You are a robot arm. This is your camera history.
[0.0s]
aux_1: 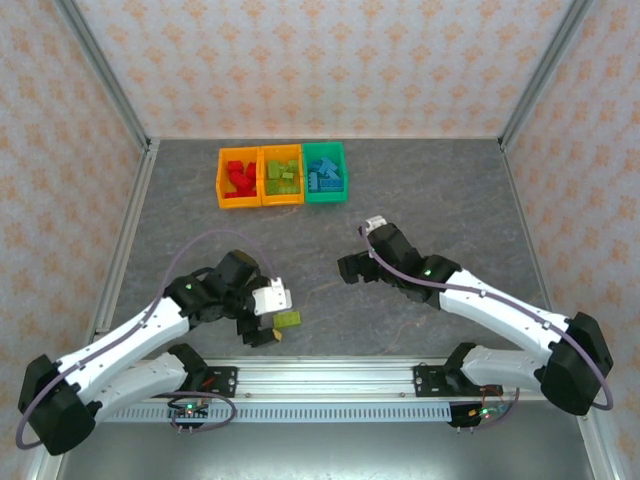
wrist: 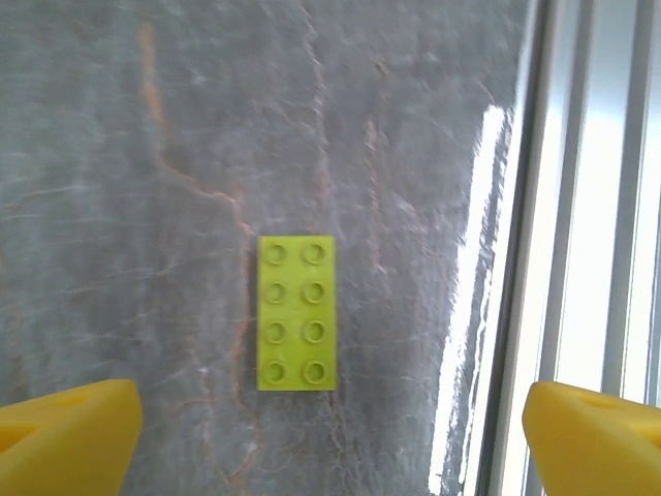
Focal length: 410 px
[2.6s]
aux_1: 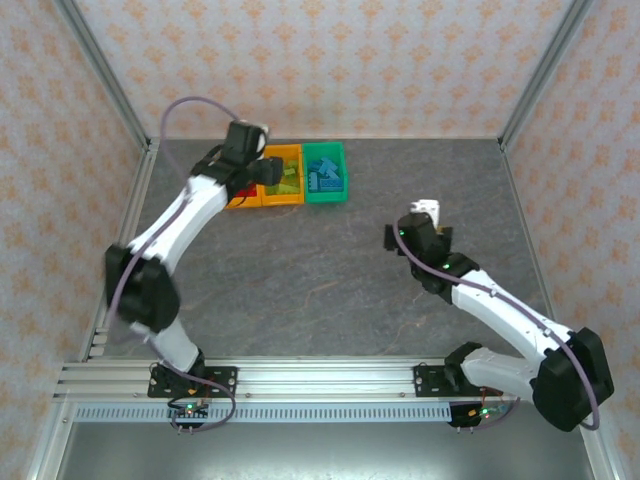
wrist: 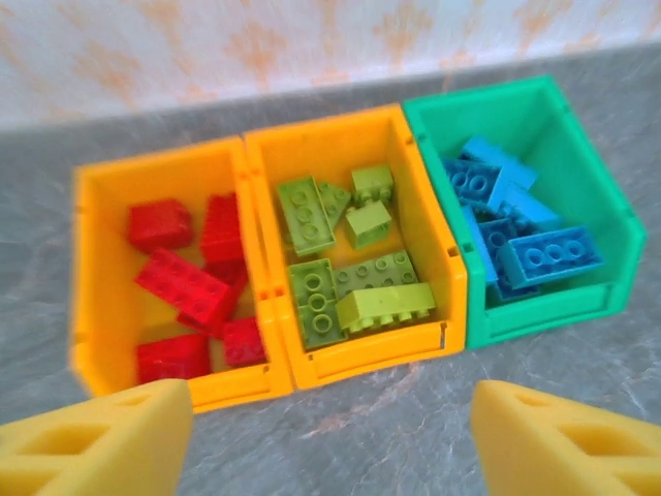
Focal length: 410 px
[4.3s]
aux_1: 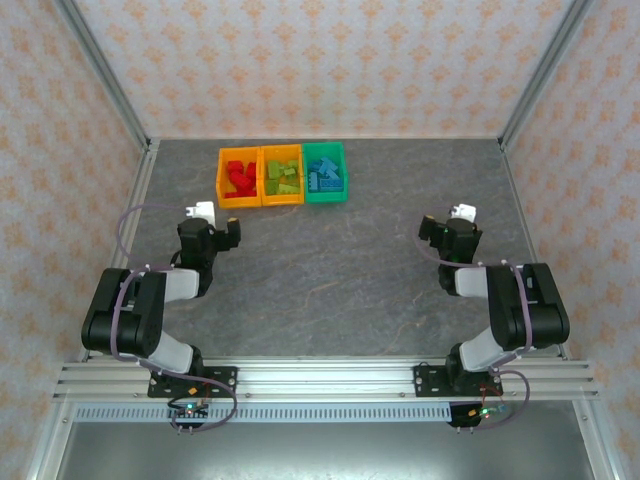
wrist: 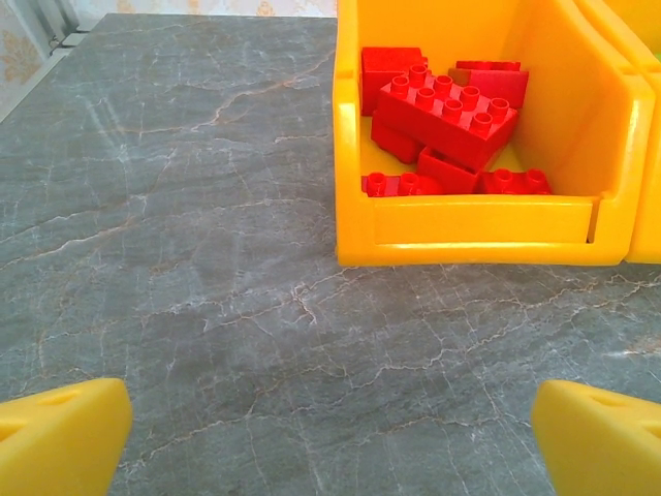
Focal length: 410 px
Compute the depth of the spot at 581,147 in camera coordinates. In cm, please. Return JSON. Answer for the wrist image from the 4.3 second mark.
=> {"estimate_cm": 18.0}
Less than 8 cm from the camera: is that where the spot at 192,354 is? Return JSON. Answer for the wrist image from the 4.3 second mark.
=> {"estimate": false}
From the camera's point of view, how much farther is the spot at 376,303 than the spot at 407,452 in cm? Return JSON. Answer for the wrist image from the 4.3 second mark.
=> {"estimate_cm": 3.9}
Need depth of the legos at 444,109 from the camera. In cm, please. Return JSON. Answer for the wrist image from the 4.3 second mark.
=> {"estimate_cm": 20.0}
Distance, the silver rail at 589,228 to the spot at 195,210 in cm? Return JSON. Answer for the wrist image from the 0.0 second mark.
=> {"estimate_cm": 18.3}
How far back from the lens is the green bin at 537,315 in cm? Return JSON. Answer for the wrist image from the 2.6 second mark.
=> {"estimate_cm": 27.8}
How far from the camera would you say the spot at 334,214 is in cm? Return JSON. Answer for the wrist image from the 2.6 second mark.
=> {"estimate_cm": 34.2}
